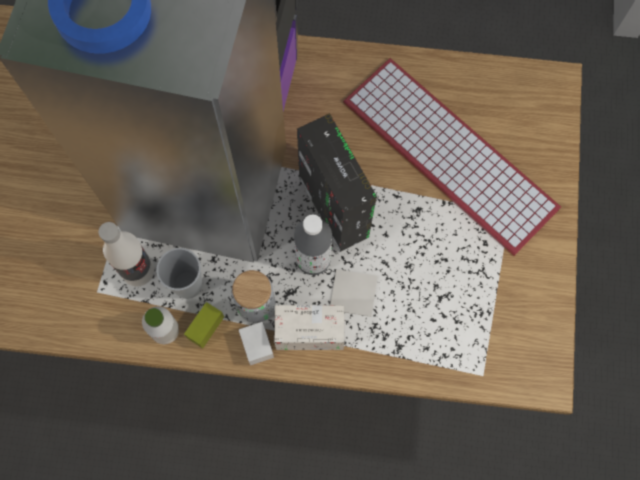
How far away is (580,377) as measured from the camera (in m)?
2.316

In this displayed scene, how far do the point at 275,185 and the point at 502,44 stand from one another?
50.93 inches

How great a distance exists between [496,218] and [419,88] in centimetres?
29.2

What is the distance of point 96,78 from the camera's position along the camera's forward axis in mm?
956

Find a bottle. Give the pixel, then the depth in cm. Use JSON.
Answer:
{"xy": [126, 255], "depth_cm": 140.8}

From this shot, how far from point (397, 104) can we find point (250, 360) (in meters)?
0.561

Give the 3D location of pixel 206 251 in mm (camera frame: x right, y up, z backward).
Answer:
(-205, -21, -1567)

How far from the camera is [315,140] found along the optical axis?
1.398 m

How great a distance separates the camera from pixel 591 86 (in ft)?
8.436

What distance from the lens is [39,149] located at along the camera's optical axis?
5.361ft

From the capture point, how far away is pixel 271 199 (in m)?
1.580

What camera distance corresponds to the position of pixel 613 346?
2.341 metres

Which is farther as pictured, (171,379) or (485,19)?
(485,19)

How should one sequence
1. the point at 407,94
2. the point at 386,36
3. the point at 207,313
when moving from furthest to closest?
1. the point at 386,36
2. the point at 407,94
3. the point at 207,313

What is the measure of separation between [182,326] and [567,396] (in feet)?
2.241

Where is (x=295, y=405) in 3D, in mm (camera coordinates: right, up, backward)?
(-65, -438, -2292)

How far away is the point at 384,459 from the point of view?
225.2 cm

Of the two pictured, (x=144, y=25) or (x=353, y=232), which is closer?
(x=144, y=25)
